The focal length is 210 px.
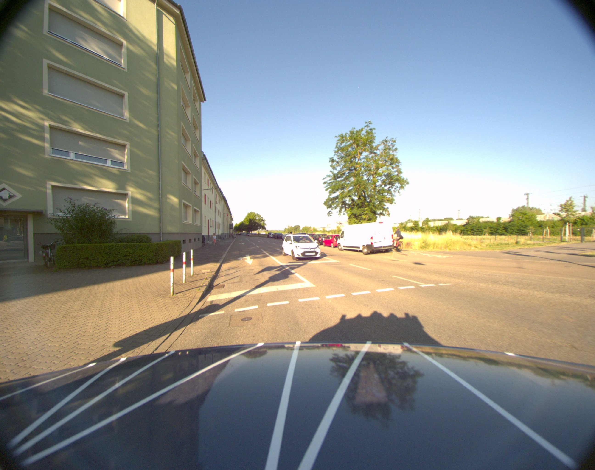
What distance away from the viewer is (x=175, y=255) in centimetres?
1302

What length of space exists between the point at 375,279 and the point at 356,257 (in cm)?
792

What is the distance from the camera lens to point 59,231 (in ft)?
28.4

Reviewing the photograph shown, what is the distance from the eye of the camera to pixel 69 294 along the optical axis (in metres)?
5.89

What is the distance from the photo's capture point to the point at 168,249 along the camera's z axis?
11445 mm

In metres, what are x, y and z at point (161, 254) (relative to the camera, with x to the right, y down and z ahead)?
(-6.96, 0.87, 10.61)

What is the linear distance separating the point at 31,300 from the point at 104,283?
1.92 metres

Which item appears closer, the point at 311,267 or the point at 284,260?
the point at 311,267

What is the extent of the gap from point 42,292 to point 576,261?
868 inches

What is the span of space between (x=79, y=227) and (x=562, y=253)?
28.2 m

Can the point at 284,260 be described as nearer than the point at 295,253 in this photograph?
No

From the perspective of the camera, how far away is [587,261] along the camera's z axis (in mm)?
10728

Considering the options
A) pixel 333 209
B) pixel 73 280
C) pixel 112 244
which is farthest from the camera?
pixel 333 209

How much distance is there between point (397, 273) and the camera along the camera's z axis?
8.49 m

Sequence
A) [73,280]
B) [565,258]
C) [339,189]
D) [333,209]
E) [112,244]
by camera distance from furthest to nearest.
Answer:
1. [333,209]
2. [339,189]
3. [565,258]
4. [112,244]
5. [73,280]

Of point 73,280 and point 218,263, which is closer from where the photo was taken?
point 73,280

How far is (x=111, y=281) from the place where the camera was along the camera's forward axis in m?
7.55

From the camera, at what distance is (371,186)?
24.6 meters

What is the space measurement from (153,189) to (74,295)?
30.4 feet

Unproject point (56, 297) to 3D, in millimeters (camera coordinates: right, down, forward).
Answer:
(-6500, 1616, 5607)

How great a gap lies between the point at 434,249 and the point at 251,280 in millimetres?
15959

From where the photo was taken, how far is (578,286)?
21.5 ft

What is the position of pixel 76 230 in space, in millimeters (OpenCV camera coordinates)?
(-9511, -302, 8952)
